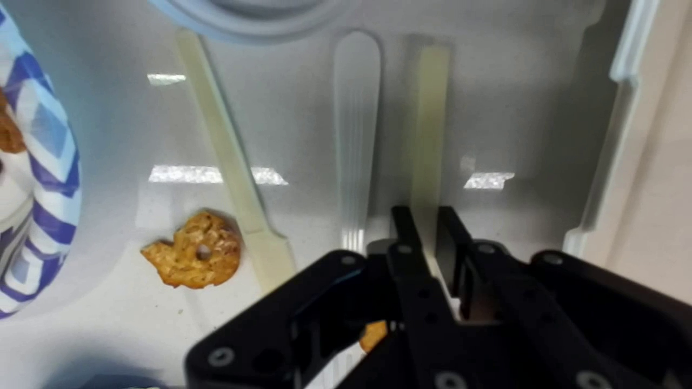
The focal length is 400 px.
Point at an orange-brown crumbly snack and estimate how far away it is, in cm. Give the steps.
Location: (195, 263)
Edges: (179, 229), (215, 285)
Span in the image = √((215 - 179)² + (285 - 229)²) = 67 px
Physical span ≈ 2.9 cm
Distance = focal length × physical span / span in the image = 400 × 2.9 / 67 = 17.3 cm
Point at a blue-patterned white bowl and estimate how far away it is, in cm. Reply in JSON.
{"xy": [37, 234], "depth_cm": 12.7}
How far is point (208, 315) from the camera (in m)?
0.187
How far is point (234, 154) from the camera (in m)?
0.157
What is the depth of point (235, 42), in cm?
13.8
